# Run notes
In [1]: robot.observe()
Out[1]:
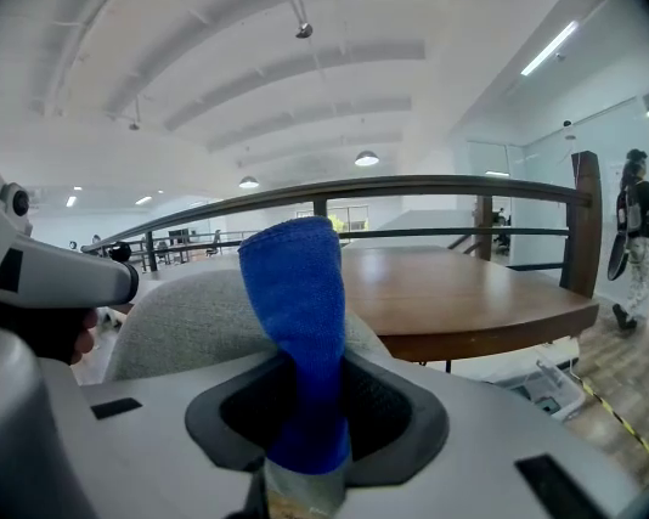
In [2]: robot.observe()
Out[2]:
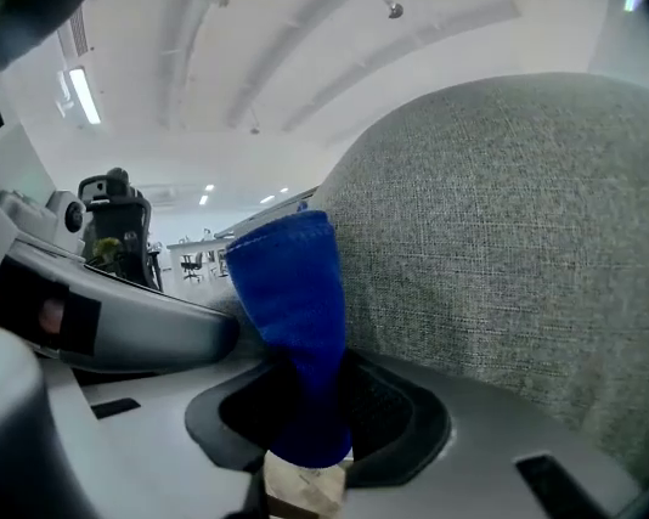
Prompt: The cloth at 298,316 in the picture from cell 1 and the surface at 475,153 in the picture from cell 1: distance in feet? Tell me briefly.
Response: Best guess: 13.9 ft.

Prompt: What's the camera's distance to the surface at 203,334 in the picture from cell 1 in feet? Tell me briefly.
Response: 0.4 ft.

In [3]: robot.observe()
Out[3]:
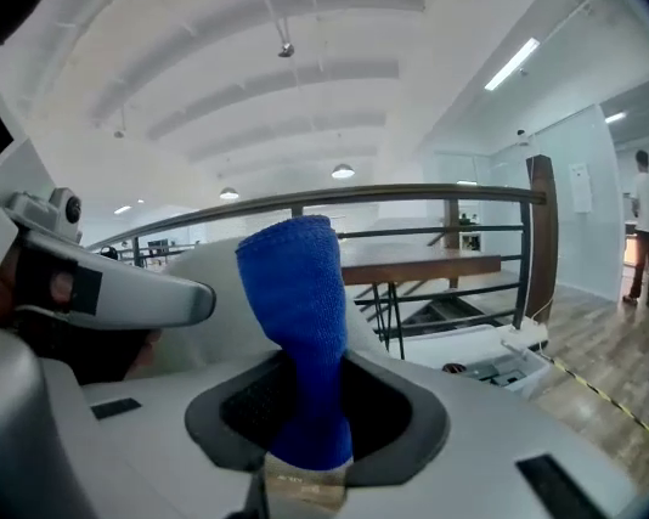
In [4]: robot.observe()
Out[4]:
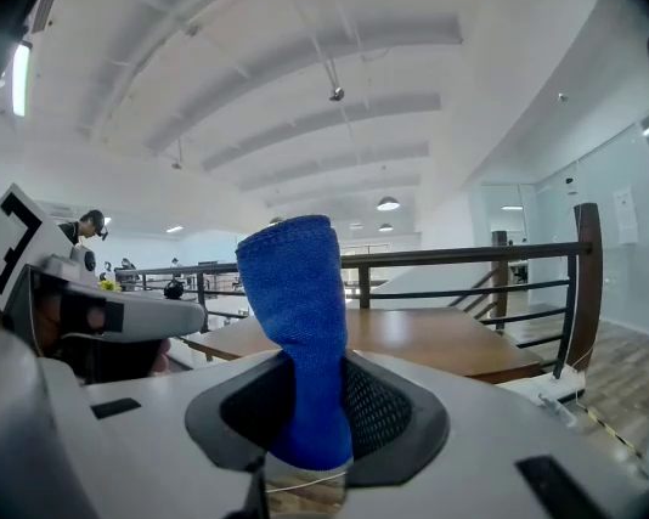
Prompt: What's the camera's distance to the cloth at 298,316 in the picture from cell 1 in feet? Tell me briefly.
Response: It's 0.3 ft away.

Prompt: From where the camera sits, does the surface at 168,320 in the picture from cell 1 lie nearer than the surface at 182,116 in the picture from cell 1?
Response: Yes.

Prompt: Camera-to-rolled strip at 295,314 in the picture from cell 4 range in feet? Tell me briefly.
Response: 0.3 ft from the camera.

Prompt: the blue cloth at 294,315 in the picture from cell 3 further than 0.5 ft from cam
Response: No.

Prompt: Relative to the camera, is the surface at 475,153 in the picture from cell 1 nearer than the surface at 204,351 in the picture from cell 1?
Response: No.

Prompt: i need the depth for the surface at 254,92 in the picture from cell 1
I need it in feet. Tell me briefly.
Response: Looks like 9.2 ft.

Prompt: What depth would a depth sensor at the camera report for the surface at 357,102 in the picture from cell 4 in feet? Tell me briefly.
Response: Close to 8.9 ft.

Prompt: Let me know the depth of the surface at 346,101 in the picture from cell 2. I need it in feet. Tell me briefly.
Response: About 11.0 ft.

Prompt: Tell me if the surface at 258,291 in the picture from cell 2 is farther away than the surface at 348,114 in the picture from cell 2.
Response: No.

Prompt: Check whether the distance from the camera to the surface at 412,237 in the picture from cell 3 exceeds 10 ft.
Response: No.

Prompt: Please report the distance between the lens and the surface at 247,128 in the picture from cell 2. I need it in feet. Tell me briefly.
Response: It's roughly 12.0 ft from the lens.

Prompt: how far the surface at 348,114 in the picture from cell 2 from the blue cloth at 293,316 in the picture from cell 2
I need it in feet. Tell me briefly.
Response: Close to 17.1 ft.

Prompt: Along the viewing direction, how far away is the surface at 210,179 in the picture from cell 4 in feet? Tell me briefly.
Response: 14.0 ft, roughly.

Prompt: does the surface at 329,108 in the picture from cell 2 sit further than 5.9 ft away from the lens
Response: Yes.

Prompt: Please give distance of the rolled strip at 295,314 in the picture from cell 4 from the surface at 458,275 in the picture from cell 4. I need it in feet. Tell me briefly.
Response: I'd say 8.4 ft.

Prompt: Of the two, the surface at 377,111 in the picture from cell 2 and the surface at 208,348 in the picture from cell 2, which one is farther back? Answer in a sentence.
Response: The surface at 377,111 in the picture from cell 2, it's more distant.

